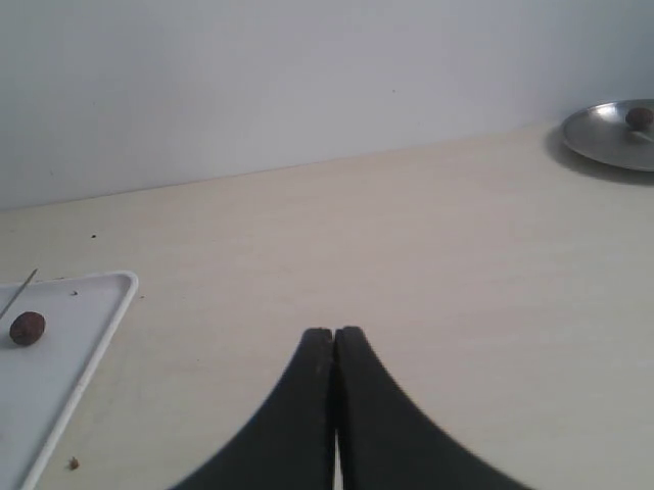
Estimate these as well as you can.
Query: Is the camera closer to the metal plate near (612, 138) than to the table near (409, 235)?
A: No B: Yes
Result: A
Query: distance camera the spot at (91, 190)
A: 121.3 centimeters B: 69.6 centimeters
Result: B
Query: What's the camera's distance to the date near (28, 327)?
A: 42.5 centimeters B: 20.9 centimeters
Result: A
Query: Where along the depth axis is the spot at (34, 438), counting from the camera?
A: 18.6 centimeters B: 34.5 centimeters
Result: B
